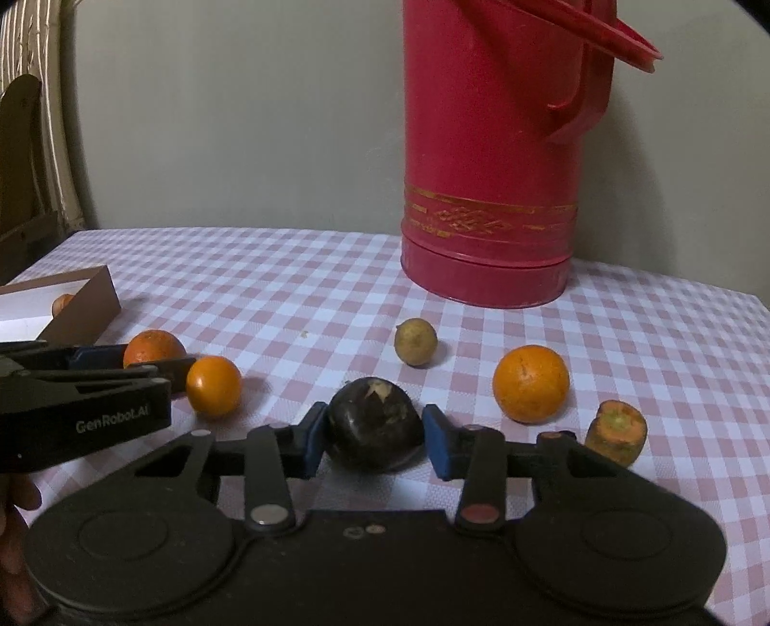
- For a 60 mm opening, is the yellowish fruit narrow enough? (Y/N)
- Y
- Measure the carrot stub near (616, 431) to the yellowish fruit near (415, 341), straight line. Use mm. Roughly is fine.
- It's about 115 mm.
- From where the camera stands, is the yellowish fruit or the carrot stub closer?
- Pretty sure it's the carrot stub.
